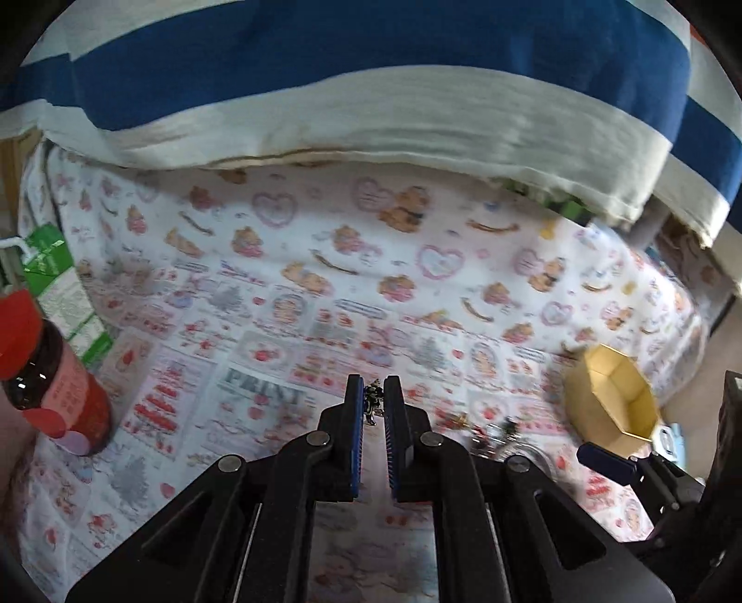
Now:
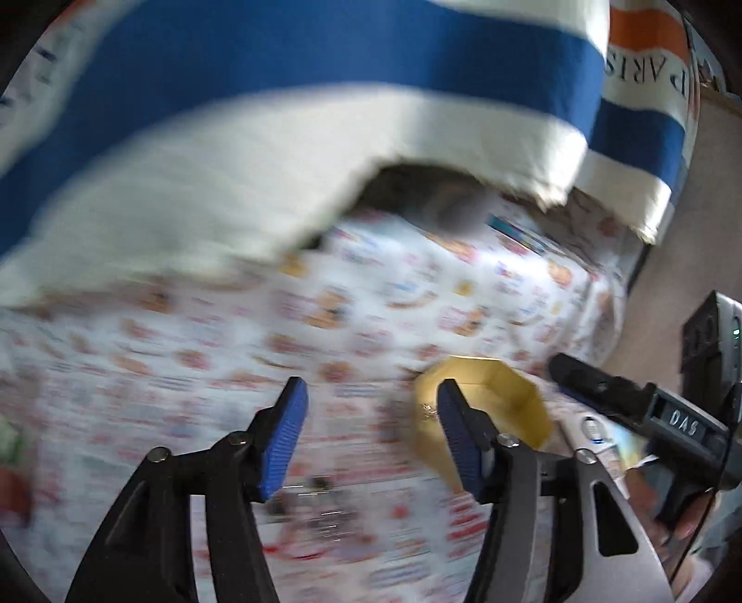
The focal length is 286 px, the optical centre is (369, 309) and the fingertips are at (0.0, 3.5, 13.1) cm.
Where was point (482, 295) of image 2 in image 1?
[635, 298]
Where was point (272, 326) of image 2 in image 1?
[499, 276]
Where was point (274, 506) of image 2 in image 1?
[475, 442]
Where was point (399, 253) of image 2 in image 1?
[608, 246]
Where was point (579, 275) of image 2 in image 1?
[688, 306]
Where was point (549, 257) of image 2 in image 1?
[674, 283]
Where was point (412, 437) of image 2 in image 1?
[566, 402]
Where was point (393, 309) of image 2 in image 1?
[584, 289]
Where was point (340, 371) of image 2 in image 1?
[523, 334]
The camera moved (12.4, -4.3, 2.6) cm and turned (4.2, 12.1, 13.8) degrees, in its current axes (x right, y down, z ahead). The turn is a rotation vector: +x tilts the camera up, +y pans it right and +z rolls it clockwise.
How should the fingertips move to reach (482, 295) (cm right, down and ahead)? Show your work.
Match in image 1: (635, 298)
Lens distortion: too large to triangulate
Estimated depth ≈ 22.7 cm
Right of the camera ≈ 9.5 cm
Down from the camera ≈ -1.2 cm
From the fingertips = (right, down, depth) − fingertips = (9.5, -1.2, 22.7) − (0.0, 3.5, 13.1) = (9.5, -4.7, 9.6) cm
Would the fingertips close on that exact spot? no
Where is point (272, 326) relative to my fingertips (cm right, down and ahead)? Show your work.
Match in image 1: (499, 276)
Lens distortion: too large to triangulate
Estimated depth ≈ 20.7 cm
Right of the camera ≈ -7.3 cm
Down from the camera ≈ 1.3 cm
From the fingertips = (right, down, depth) − fingertips = (-7.3, 1.3, 20.7) − (0.0, 3.5, 13.1) = (-7.3, -2.2, 7.6) cm
Would the fingertips close on that exact spot? no
